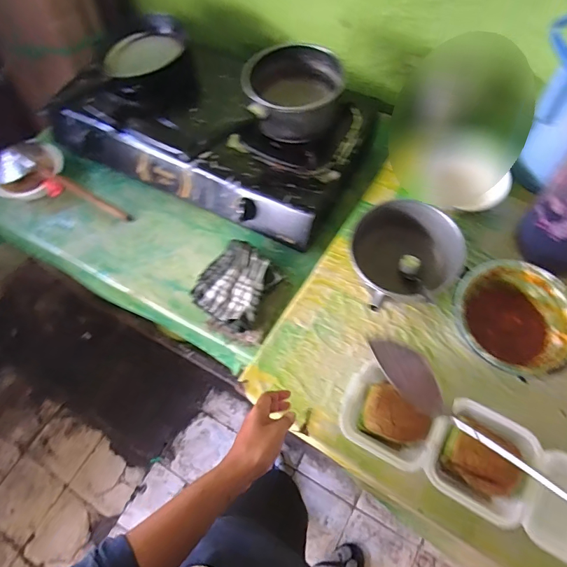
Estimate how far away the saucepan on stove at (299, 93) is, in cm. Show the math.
Endpoints: (240, 84), (345, 84)
Real span ~ 20.8 cm
Span in the image = 345 - 240 = 105 px
Focal length ~ 410 px
Distance = focal length * real span / span in the image = 410 * 20.8 / 105 = 81.2 cm
